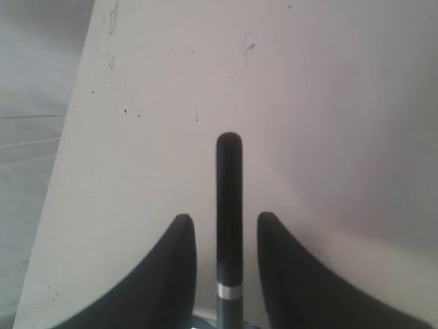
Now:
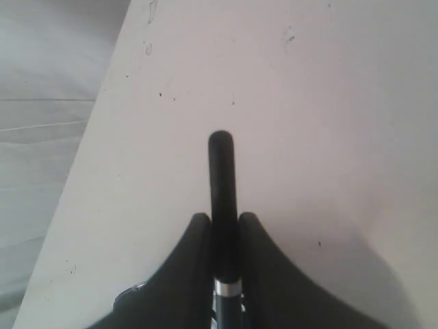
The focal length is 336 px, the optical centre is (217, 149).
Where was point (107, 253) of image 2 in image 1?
[84, 281]
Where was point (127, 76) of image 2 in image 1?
[93, 91]
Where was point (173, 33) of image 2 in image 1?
[134, 44]
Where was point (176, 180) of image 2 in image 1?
[146, 204]
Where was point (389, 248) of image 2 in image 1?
[371, 287]
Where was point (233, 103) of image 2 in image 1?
[197, 119]
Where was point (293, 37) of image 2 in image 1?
[253, 44]
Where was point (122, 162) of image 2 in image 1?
[93, 184]
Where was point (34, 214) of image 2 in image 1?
[20, 236]
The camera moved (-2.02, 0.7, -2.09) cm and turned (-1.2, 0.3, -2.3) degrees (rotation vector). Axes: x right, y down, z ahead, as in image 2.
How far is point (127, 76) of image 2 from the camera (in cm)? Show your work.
Same point in image 1: (93, 91)
Lens distortion: small
Corrected for the turn = (93, 91) rotated by (1.2, -0.3, 2.3) degrees = (93, 79)
Disparity in x = 93 - 127 = -34 px
Pixels from centre = 93 - 217 = -124 px
Depth = (focal length * move right - pixels from centre * move ahead) / disparity = (336 * (-2.02) - (-124) * (-2.09)) / (-34) = (-678.72 - 259.16) / (-34) = -937.88 / (-34) = 27.6 cm
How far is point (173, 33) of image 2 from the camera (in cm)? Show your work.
Same point in image 1: (134, 44)
Lens distortion: small
Corrected for the turn = (134, 44) rotated by (1.2, -0.3, 2.3) degrees = (136, 33)
Disparity in x = 136 - 173 = -37 px
Pixels from centre = 136 - 217 = -81 px
Depth = (focal length * move right - pixels from centre * move ahead) / disparity = (336 * (-2.02) - (-81) * (-2.09)) / (-37) = (-678.72 - 169.29) / (-37) = -848.01 / (-37) = 22.9 cm
